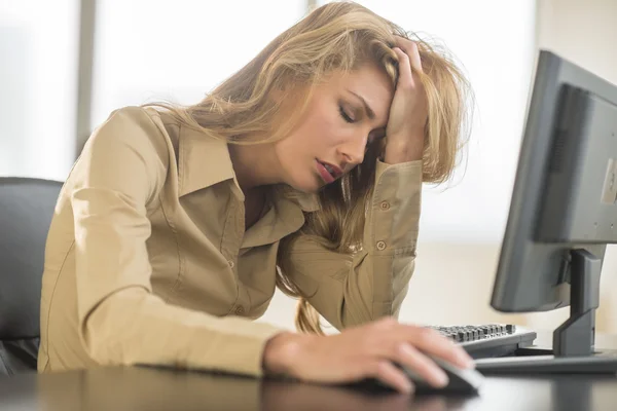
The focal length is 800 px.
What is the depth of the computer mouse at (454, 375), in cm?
74.7
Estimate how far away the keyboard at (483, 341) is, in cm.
117.5
